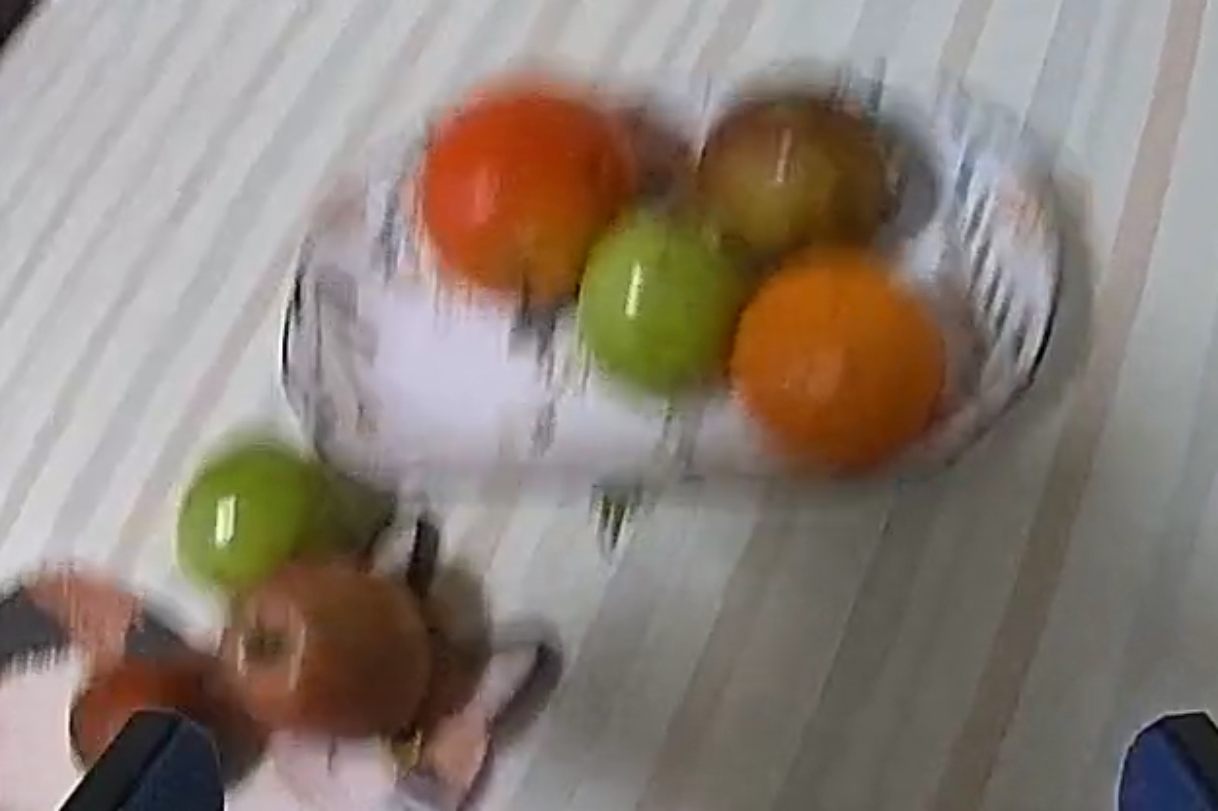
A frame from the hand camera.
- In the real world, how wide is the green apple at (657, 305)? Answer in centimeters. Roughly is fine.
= 5
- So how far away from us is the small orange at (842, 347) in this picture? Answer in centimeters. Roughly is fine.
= 34
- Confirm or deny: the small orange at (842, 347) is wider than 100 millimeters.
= Nope.
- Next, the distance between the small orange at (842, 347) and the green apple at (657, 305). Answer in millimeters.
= 60
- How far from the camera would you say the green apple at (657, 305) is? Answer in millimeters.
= 365
